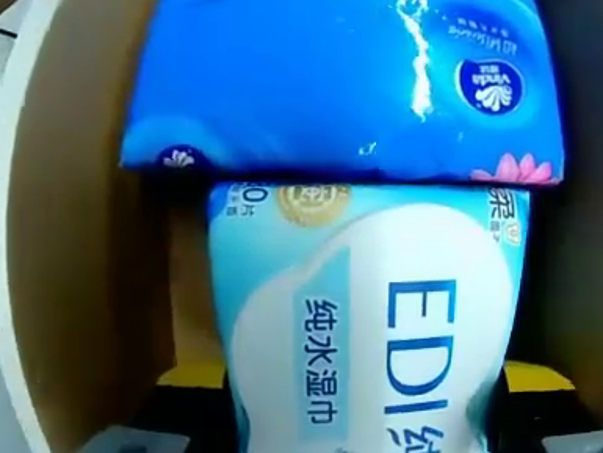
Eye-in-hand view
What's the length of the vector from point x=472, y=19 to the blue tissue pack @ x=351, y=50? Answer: Roughly 39 millimeters.
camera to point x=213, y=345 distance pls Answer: It's 139 millimeters away.
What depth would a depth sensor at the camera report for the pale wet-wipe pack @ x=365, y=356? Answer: Roughly 68 millimeters from the viewpoint.
